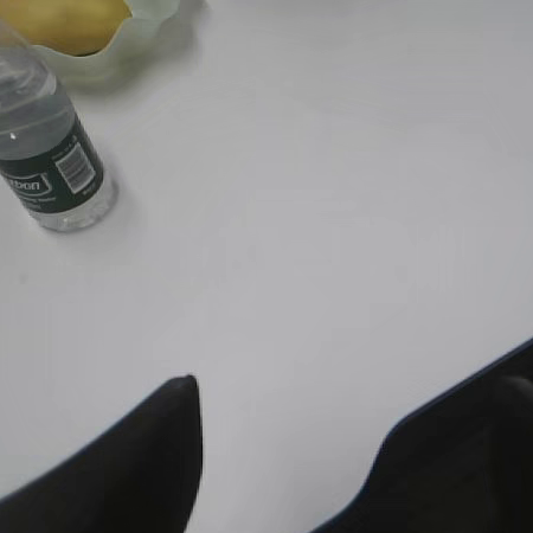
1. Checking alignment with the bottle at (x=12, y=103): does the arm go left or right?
left
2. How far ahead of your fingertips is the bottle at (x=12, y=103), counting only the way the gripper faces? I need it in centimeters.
22.8 cm
